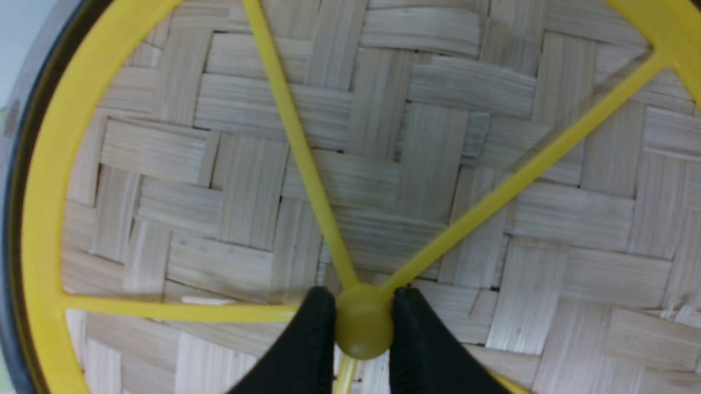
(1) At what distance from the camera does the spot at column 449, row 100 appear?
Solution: 0.126 m
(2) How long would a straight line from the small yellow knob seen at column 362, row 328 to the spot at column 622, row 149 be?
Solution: 0.079 m
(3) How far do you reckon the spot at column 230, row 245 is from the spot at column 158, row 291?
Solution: 0.025 m
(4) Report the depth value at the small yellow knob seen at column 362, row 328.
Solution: 0.113 m
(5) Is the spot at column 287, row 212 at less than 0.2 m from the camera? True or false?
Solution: true
